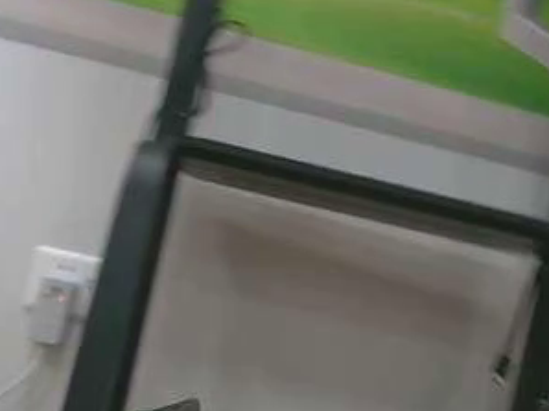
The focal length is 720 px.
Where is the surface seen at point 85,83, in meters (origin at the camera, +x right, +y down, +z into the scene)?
(-0.249, -0.160, 0.993)

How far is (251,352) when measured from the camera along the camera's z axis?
0.998 meters

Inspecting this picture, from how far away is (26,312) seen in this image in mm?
975

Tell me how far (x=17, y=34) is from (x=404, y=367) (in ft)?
2.278

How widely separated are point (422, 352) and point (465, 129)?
0.328 meters

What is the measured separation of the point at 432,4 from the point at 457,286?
0.407m

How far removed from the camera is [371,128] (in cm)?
102.0

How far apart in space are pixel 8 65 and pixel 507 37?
2.269ft

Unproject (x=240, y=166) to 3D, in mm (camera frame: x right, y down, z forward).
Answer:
(-32, -37, 717)

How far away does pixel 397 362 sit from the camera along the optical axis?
1012 millimetres

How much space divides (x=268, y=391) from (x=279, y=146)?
1.122 ft

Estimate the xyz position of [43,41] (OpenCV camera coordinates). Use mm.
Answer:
(-302, -215, 990)

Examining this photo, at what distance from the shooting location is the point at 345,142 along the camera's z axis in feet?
3.338

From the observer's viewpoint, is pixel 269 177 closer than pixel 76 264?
Yes

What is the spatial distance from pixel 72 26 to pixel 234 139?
0.847ft

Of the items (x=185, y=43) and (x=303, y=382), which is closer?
(x=185, y=43)

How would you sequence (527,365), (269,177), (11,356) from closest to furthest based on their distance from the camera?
(269,177), (527,365), (11,356)

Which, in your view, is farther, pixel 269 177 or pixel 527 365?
pixel 527 365

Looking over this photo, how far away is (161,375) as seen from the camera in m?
0.989

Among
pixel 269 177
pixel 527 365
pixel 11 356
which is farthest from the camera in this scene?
pixel 11 356

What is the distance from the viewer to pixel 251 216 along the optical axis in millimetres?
1005

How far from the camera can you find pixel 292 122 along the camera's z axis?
1013mm

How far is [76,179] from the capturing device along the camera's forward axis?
38.88 inches
